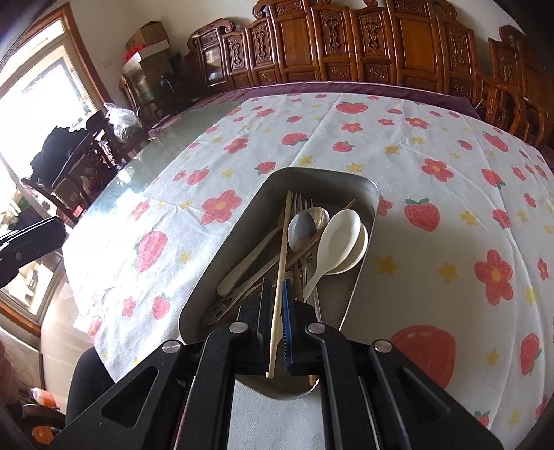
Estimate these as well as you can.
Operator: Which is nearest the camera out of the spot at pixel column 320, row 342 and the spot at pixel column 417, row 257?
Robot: the spot at pixel column 320, row 342
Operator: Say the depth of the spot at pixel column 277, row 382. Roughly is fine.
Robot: 15 cm
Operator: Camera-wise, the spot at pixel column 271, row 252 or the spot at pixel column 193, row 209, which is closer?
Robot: the spot at pixel column 271, row 252
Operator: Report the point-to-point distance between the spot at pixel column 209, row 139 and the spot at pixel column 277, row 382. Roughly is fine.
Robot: 53 cm
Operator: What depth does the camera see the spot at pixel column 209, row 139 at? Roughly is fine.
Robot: 49 cm
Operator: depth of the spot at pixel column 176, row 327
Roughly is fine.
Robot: 21 cm
